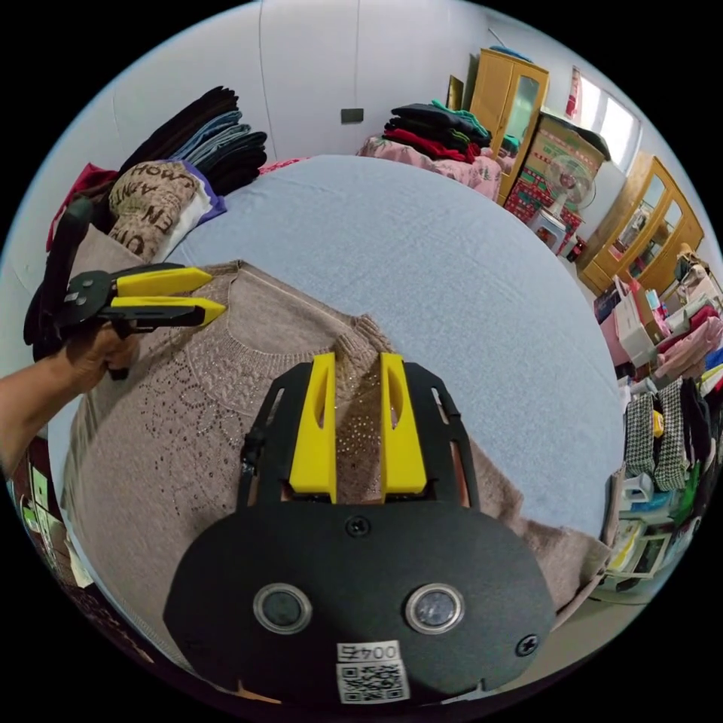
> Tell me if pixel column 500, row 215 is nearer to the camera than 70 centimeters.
yes
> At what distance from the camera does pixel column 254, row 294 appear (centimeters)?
18.2 centimeters
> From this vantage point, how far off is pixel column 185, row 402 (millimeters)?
140 millimeters
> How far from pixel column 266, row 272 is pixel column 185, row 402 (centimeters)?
15.3 centimeters
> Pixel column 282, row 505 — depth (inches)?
1.9 inches
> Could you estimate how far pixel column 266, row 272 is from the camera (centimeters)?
20.0 centimeters
